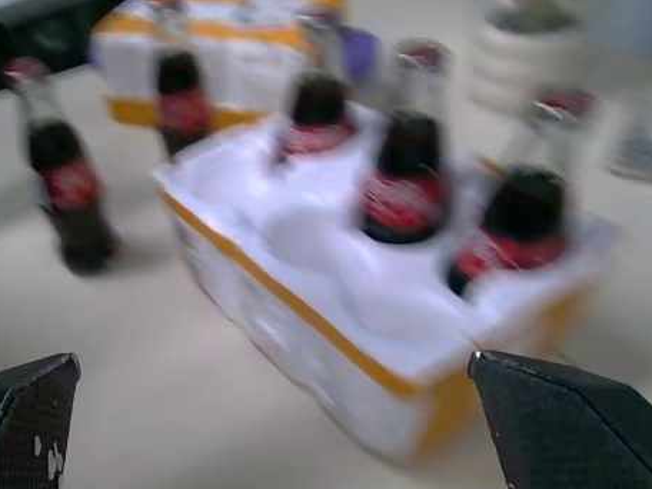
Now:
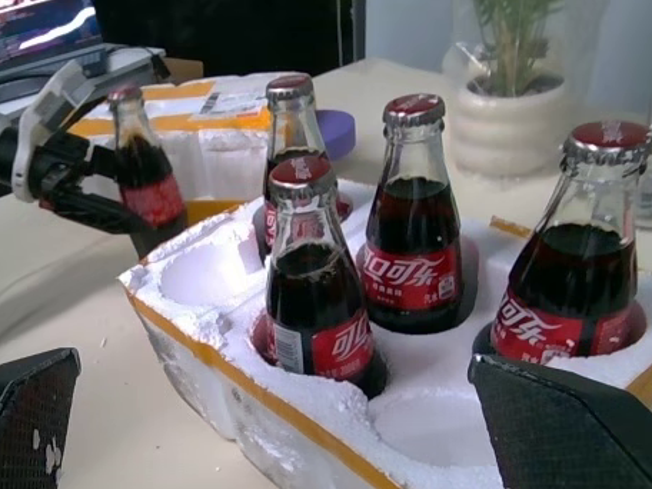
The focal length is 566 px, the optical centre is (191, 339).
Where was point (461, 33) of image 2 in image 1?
out of view
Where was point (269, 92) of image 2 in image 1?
[303, 18]
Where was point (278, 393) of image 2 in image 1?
[285, 284]
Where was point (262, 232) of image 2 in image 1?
[282, 146]
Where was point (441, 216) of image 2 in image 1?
[433, 149]
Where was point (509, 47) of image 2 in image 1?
out of view
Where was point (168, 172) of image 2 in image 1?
[201, 80]
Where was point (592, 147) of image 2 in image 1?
[552, 107]
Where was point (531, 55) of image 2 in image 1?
out of view
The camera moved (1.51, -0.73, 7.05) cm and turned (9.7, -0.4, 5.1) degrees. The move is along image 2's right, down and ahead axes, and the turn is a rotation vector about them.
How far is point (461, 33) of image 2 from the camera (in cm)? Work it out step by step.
Match in image 1: out of view, so can't triangulate
Depth ~ 51.7 cm
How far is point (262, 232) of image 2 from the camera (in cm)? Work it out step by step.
Match in image 1: (282, 146)
Lens distortion: small
Corrected for the turn = (282, 146) rotated by (-9.7, 0.4, -5.1) degrees = (269, 241)
Shift in y = 241 - 232 = 9 px, too small to triangulate
Depth ~ 38.3 cm
